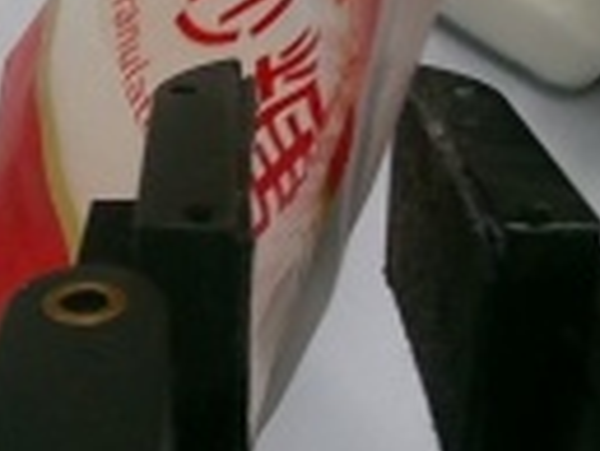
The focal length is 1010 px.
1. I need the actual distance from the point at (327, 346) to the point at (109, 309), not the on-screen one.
about 16.5 centimeters
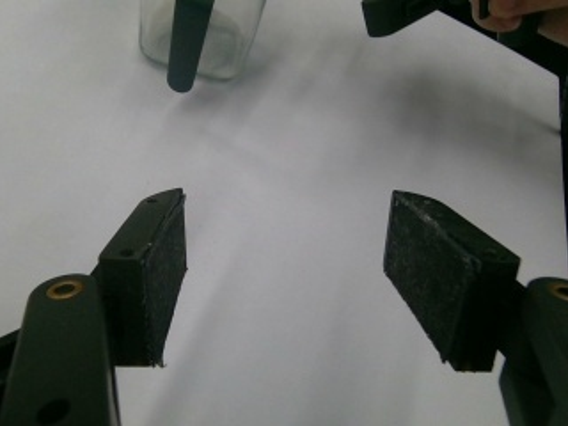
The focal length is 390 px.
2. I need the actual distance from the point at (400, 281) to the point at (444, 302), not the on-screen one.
about 2.0 centimeters
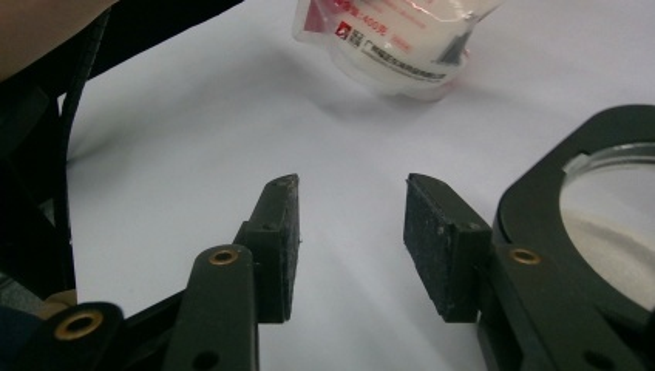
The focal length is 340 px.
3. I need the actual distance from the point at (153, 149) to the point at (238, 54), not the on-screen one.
about 13.7 centimeters
